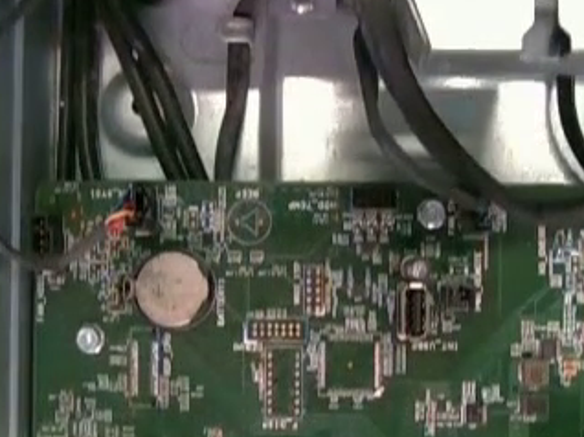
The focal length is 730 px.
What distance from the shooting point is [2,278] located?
0.636ft

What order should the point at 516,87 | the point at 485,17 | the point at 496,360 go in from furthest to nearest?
the point at 516,87 > the point at 496,360 > the point at 485,17

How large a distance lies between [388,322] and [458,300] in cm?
2.0

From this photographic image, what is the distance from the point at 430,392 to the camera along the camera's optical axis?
19.7 centimetres

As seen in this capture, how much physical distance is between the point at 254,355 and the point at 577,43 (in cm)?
11.8

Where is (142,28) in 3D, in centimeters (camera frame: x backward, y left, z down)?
(-21.8, 4.3, -5.4)

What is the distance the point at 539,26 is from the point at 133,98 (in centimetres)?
12.9

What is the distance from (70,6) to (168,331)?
0.338 ft

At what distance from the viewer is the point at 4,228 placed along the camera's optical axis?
0.195 meters

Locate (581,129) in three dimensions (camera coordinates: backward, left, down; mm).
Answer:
(-215, -85, -26)

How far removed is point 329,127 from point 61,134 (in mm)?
80

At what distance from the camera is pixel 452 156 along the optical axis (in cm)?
15.5

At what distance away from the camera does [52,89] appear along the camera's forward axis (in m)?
0.225

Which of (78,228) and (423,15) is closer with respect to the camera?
(423,15)

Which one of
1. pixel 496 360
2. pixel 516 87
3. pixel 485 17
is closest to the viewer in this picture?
pixel 485 17

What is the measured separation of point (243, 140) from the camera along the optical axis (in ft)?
0.731

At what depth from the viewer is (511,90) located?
0.218 m

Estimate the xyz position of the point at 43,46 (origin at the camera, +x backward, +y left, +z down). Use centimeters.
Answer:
(-22.1, 7.2, -4.9)

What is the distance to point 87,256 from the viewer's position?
20.6 centimetres

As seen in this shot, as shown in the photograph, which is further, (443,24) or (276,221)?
(276,221)

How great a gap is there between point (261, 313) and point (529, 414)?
79mm

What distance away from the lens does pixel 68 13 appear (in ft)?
0.748

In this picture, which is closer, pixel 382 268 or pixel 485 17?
pixel 485 17
